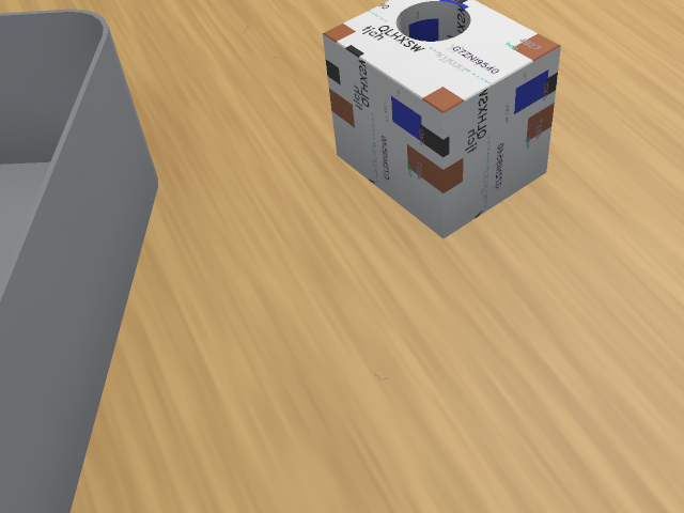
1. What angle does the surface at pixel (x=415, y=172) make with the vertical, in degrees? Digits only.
0
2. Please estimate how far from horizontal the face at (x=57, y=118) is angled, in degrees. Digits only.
90
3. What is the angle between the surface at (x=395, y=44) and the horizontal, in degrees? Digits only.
0
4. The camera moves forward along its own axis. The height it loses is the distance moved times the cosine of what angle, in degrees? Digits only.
43
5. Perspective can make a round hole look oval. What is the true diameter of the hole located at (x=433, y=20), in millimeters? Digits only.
30
